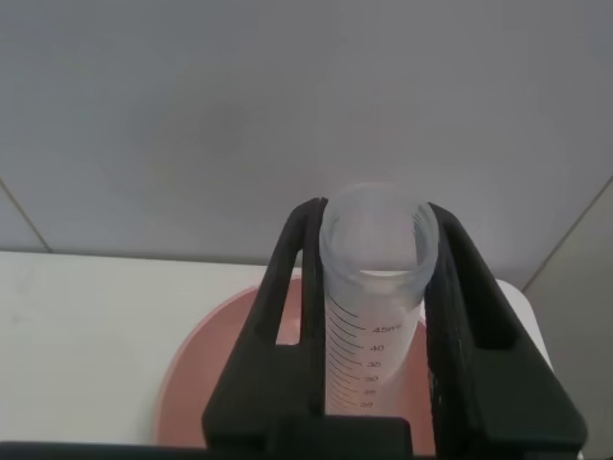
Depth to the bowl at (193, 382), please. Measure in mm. About 210 millimetres.
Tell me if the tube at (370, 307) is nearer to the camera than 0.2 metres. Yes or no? Yes.
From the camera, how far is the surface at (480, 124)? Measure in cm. About 23.2 centimetres.
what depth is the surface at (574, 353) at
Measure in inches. About 14.9 inches.
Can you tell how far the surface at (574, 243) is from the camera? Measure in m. About 0.304 metres.
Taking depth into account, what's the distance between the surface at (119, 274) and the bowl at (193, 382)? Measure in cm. About 14.7 centimetres.
